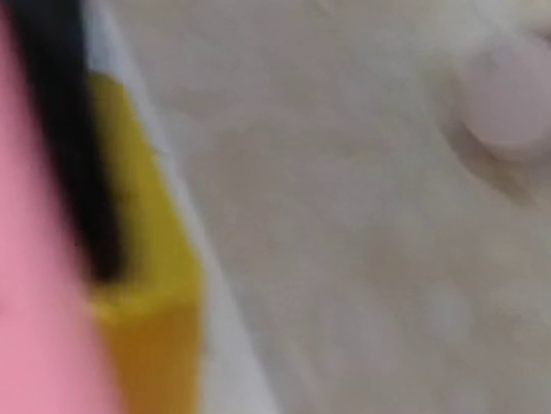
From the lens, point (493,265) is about 12.2 inches away.
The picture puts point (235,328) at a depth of 11.2 inches.
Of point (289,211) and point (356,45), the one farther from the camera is point (356,45).
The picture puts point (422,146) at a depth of 13.2 inches.
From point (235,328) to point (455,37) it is 6.0 inches.
